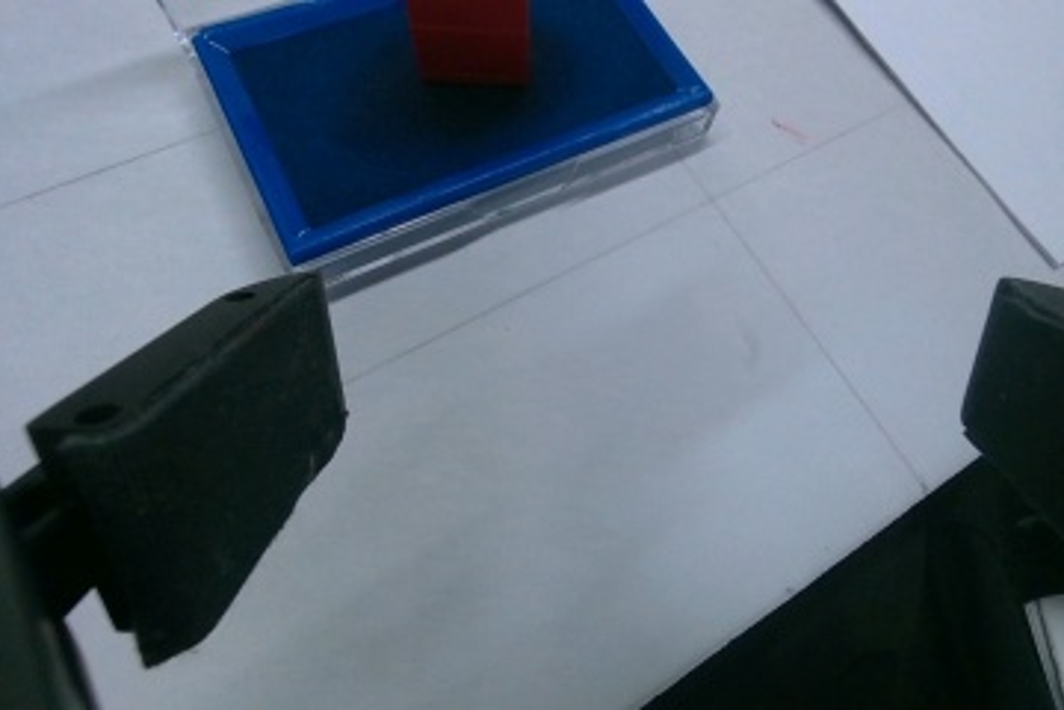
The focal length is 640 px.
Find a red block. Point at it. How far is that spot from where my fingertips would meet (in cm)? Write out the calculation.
Where the fingertips would meet: pixel (637, 327), depth: about 10.8 cm
Red block: pixel (471, 34), depth: about 17.7 cm
Ahead = object depth - fingertip depth = 17.7 - 10.8 = 6.9 cm
Right of the fingertips: about -4.3 cm
Down from the fingertips: about -8.4 cm
Distance = sqrt(ahead^2 + right^2 + down^2) = sqrt(6.9^2 + (-4.3)^2 + (-8.4)^2) = 11.7 cm
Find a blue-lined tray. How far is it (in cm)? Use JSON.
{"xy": [394, 158], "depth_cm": 17.9}
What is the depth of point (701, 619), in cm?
15.9
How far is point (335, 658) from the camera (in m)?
0.146
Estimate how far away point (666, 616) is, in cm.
15.8
